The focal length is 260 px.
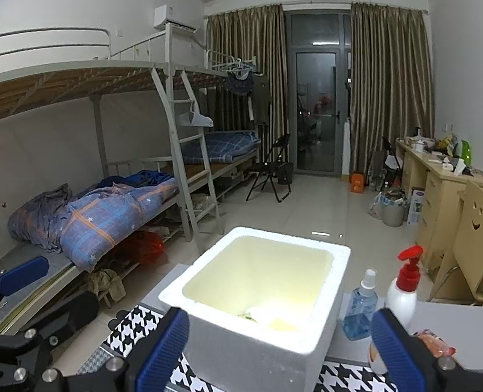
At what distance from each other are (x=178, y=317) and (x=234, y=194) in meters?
3.199

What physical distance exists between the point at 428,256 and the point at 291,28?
3.578 m

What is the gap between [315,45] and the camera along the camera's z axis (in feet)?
10.730

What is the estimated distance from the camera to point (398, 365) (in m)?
0.067

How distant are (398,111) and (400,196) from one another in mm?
1559

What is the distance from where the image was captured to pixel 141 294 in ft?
5.191

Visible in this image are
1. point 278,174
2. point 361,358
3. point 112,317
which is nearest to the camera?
point 361,358

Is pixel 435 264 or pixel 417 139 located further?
pixel 417 139

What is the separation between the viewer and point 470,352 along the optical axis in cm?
23.4

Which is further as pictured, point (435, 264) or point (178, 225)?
point (178, 225)

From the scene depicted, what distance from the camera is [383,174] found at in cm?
286.8

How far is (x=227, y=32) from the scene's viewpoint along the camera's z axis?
350.1 centimetres

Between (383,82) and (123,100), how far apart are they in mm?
3217

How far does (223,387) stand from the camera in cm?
27.3

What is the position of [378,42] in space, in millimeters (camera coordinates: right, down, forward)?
(1729, -2214, 2736)

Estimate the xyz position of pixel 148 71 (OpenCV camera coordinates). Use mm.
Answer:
(-739, -983, 1752)

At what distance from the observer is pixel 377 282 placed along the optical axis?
1.476 metres
